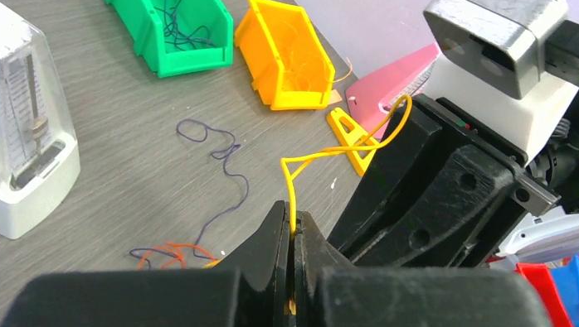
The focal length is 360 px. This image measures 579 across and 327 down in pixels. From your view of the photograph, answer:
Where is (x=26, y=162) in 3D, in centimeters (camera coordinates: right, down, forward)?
(-21.0, -0.1, 29.1)

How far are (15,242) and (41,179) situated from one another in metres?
0.075

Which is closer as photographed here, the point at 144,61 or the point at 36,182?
the point at 36,182

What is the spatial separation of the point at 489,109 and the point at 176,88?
0.438 m

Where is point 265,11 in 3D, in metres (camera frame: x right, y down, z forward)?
(-0.039, -0.252, 0.596)

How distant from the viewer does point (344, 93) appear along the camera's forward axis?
735 mm

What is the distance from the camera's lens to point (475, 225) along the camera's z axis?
0.144 m

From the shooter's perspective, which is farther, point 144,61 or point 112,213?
point 144,61

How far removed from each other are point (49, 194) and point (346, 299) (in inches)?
14.48

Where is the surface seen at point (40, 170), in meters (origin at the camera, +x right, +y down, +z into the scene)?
(-0.208, 0.006, 0.302)

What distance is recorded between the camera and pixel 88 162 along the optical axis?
1.291 feet

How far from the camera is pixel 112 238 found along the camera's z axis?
1.216 ft

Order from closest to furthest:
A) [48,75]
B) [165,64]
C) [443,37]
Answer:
[443,37] → [48,75] → [165,64]

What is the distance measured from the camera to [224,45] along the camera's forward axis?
0.528 metres

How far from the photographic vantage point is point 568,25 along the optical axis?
11.2 centimetres

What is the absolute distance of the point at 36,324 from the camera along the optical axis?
0.032 metres

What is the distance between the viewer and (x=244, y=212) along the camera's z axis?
472 millimetres

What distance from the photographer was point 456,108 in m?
0.162

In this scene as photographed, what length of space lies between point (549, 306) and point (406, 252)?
2.436 feet

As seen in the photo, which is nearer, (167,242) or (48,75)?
(48,75)

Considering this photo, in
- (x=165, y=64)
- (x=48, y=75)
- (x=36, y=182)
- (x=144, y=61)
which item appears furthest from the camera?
(x=144, y=61)

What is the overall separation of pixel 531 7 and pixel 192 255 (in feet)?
1.258

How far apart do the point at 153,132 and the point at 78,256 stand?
169mm
